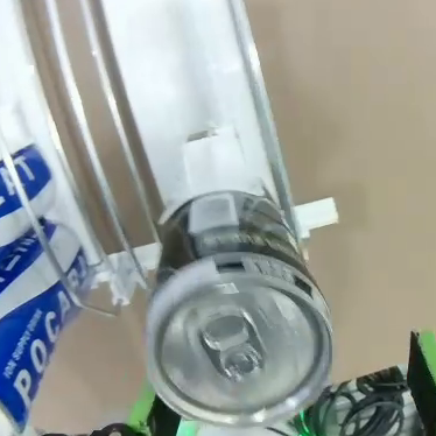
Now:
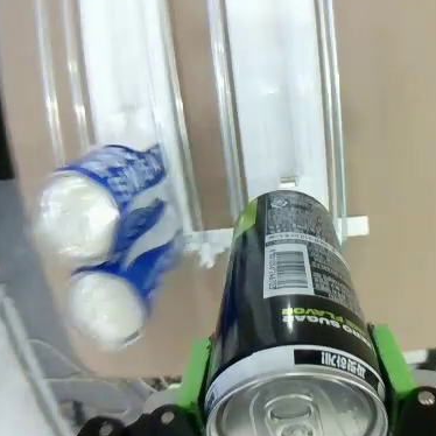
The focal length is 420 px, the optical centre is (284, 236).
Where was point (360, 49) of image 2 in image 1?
out of view
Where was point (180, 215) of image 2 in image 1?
[77, 238]
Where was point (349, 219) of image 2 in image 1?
[308, 206]
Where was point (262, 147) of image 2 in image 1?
[167, 126]
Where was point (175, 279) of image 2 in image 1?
[99, 318]
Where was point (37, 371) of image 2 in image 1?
hidden
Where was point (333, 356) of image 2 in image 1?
moved
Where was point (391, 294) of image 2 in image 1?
[382, 293]
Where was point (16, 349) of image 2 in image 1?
hidden
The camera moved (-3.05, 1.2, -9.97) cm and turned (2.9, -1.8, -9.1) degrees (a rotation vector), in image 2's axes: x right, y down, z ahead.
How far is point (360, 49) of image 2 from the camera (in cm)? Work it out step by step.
Match in image 1: out of view, so can't triangulate
Depth ~ 30.2 cm
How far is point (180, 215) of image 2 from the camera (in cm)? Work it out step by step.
Match in image 1: (77, 238)
Lens distortion: too large to triangulate
Depth ~ 34.1 cm
